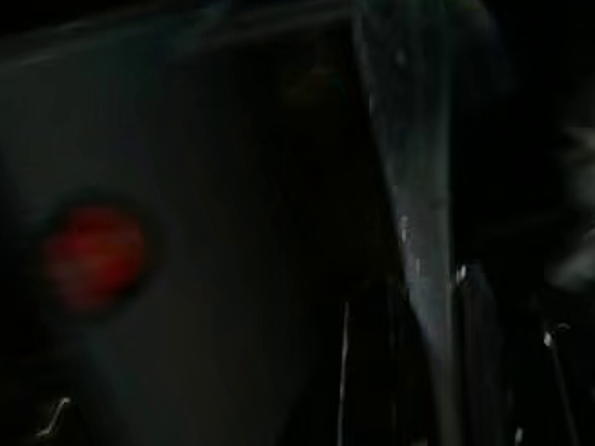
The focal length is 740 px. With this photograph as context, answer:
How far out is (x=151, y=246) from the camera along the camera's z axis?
0.915ft

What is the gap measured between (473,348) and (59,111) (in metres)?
0.22

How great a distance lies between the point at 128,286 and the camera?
0.28 m

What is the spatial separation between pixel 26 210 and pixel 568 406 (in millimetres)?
244

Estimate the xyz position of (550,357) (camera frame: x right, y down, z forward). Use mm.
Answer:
(28, 15, 79)

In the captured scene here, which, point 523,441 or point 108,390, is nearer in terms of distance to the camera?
point 523,441

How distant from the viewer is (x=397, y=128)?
0.10m

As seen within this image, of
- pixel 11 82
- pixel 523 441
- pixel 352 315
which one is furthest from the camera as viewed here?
pixel 11 82

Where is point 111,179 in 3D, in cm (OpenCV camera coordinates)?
(-6.5, -1.6, 27.1)

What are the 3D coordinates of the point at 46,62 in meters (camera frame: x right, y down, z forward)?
(-0.085, -0.055, 0.261)

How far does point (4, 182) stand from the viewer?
28.1cm

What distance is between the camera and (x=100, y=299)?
0.947ft

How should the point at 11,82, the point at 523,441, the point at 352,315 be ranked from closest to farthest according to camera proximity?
the point at 523,441 → the point at 352,315 → the point at 11,82

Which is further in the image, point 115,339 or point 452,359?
point 115,339

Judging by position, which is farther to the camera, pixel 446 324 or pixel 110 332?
pixel 110 332

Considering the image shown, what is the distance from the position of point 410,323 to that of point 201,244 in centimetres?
19.8

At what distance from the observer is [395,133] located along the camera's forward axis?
0.10 meters

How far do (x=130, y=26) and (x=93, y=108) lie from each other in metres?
0.03

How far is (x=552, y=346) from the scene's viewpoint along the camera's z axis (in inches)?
3.17

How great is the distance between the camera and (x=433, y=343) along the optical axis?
86 mm

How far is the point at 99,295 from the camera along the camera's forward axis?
28.8 centimetres

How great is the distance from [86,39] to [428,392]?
0.694ft
